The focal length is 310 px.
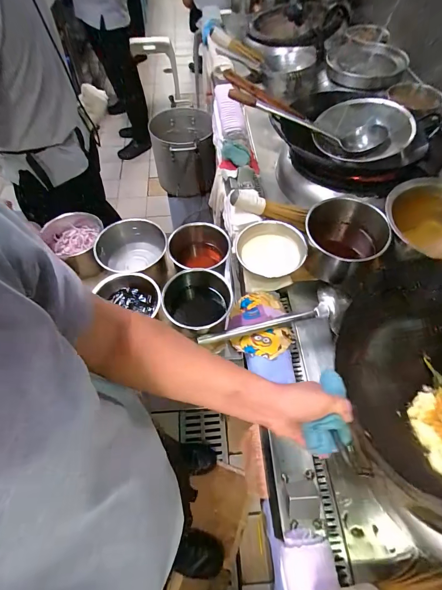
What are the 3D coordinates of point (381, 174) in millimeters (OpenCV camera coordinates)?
(487, -364, 950)

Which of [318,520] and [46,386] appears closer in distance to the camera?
[46,386]

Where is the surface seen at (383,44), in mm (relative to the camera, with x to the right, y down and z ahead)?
(704, -1082, 1350)

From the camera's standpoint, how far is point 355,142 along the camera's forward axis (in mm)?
1051

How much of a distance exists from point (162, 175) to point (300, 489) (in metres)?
1.375

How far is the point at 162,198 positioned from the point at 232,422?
1.432 m

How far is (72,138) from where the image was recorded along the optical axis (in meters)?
0.873

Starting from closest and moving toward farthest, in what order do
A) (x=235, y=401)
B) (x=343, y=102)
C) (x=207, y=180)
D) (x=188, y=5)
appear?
(x=235, y=401) < (x=343, y=102) < (x=207, y=180) < (x=188, y=5)

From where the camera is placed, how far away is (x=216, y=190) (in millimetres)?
1118

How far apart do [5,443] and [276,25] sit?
226.8cm

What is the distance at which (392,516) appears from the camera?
0.594 m

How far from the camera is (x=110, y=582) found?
24.5 cm

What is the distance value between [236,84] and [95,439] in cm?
104.7

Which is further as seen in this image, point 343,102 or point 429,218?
point 343,102

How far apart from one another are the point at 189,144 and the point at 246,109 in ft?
0.872

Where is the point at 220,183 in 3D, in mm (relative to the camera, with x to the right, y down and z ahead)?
(-1, -379, 1063)

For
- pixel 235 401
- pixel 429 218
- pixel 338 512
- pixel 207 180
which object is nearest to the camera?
pixel 235 401

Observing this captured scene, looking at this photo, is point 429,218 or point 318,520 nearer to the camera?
point 318,520

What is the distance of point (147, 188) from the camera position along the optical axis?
2.045m

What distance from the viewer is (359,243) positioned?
83.4 cm

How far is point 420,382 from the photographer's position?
1.938ft

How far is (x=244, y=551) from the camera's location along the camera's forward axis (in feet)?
3.770

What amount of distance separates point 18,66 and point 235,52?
982 millimetres
